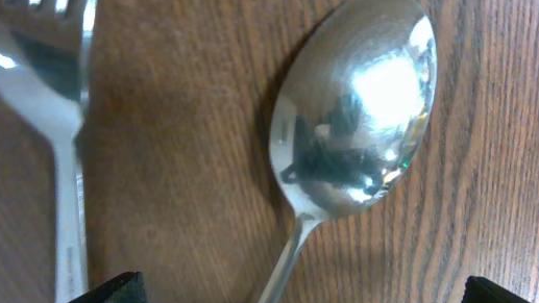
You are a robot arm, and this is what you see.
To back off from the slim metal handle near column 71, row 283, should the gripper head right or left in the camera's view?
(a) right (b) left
a
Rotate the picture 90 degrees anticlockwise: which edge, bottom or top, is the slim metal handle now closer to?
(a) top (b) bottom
b
